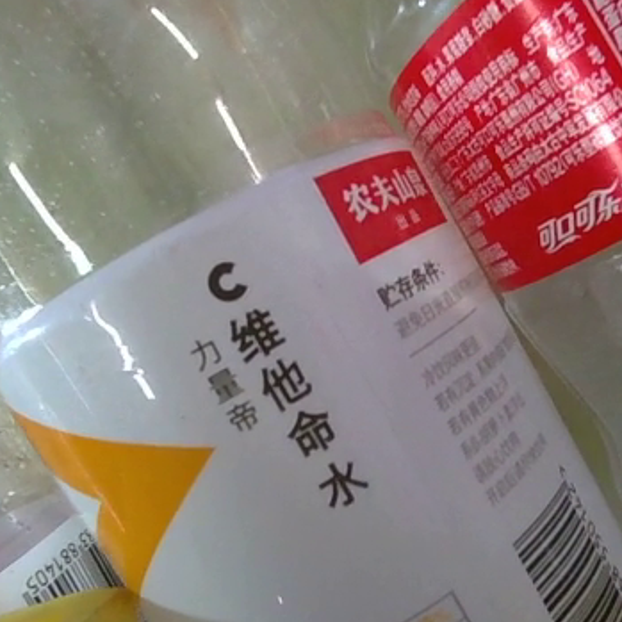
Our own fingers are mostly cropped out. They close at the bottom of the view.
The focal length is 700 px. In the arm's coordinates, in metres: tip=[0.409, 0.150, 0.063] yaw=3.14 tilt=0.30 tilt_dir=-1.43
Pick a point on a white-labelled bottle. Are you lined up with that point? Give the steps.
White-labelled bottle: at (332, 503)
Where the gripper would land: (401, 613)
Gap right in the image ≈ -0.006 m
Gap up in the image ≈ 0.022 m
Image right, in the arm's axes = (cos(yaw), sin(yaw)) = (cos(3.14), sin(3.14)) = (-1.000, 0.002)
Image up, in the arm's axes = (-sin(yaw), cos(yaw)) = (-0.002, -1.000)
Move = gap right × image right + gap up × image up = -0.006 × (-1.000, 0.002) + 0.022 × (-0.002, -1.000) = (0.006, -0.022) m
Goal = tip + move = (0.409, 0.150) + (0.006, -0.022) = (0.415, 0.128) m
Distance to move = √(0.006² + (-0.022)²) = 0.023 m
Lined up (within 0.02 m)? 0.023 ≥ 0.02, so no
